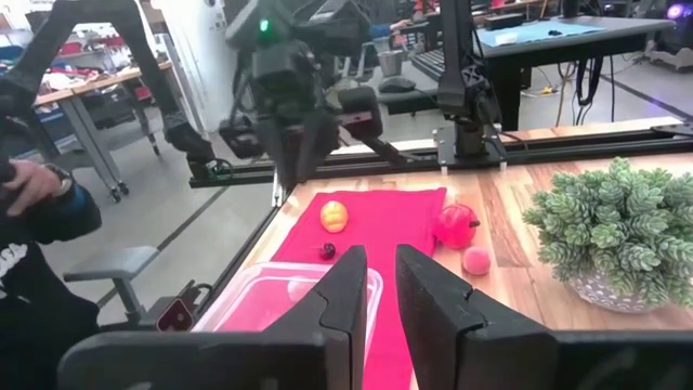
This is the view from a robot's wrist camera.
How far does the camera sit from the point at (226, 230)?
7.6 ft.
How far does the camera sit from the point at (541, 81)?
11.8 ft.
How far does the camera sit from the point at (613, 141)?
2.1 ft.
How far does the camera sit from the point at (171, 182)?
10.9 ft.
